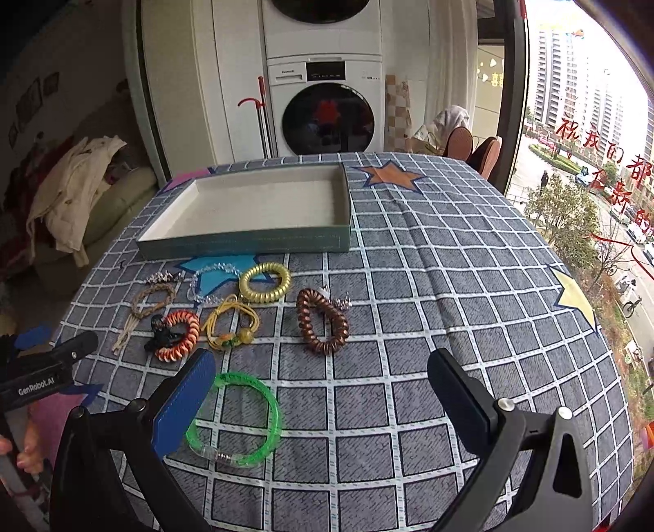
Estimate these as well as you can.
Measured from the camera, the closer of the empty teal tray located at (245, 243) and the washing machine located at (327, 106) is the empty teal tray.
Measured from the camera, the closer of the surface at (384, 197) and the surface at (112, 327) is the surface at (112, 327).
Measured from the camera, the closer of the surface at (180, 122) and the surface at (339, 343) is the surface at (339, 343).
The depth of the surface at (375, 87) is 101.7 centimetres.
The z-distance from the camera to the surface at (287, 93) is 103.1 centimetres.
From the viewpoint of this photo, the surface at (234, 105) is 107.0 centimetres away.
